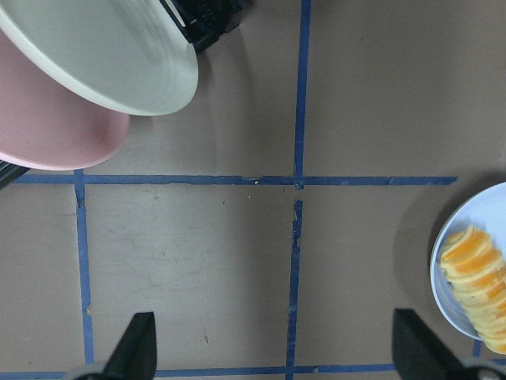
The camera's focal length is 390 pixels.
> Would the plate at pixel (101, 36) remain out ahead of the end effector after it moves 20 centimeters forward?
no
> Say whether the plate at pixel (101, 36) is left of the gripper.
yes
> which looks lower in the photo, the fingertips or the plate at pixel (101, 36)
the fingertips
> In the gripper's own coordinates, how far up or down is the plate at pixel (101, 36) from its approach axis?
up by 15.4 centimeters
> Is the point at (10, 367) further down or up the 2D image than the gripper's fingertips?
down
